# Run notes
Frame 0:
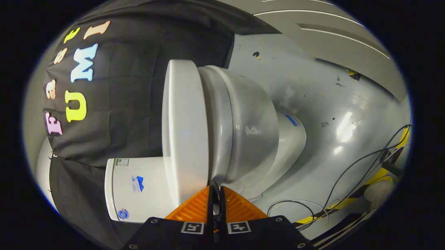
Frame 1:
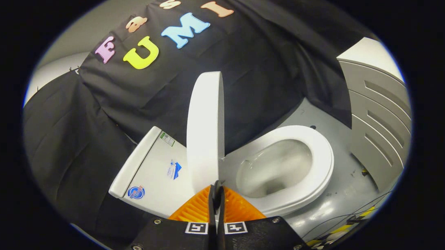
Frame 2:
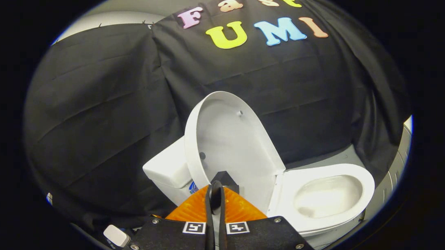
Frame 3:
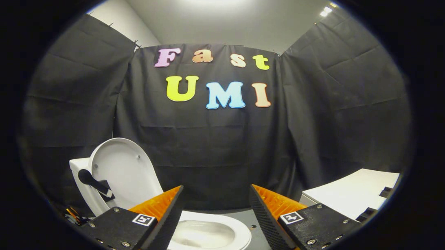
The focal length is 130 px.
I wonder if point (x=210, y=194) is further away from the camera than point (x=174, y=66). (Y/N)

N

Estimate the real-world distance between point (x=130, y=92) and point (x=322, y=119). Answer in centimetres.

168.6

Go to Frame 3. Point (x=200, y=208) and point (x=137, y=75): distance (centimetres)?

162.8

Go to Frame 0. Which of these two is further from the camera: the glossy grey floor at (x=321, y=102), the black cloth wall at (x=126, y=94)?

black cloth wall

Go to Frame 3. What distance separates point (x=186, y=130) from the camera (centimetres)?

115.2

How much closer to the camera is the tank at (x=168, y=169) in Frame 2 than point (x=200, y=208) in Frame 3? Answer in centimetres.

84.4

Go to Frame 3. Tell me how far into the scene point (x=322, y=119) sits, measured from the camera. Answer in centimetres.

83.9

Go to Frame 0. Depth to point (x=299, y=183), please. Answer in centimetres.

43.6

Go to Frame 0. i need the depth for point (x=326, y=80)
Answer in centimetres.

36.8

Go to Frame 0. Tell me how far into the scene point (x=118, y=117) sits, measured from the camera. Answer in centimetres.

85.8

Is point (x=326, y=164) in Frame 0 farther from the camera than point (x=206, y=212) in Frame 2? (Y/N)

Y

